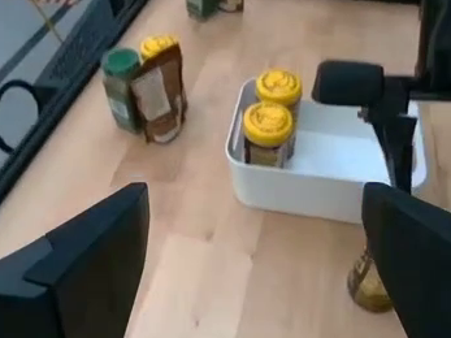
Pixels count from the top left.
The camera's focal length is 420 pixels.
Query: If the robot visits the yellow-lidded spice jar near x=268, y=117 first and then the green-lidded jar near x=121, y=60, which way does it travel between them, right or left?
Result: left
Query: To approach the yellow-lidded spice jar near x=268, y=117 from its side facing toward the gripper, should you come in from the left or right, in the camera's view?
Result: left
